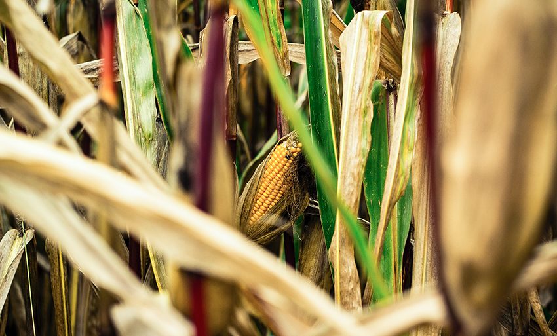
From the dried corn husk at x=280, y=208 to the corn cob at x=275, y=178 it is 2.6 in.
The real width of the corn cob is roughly 2.0 in.
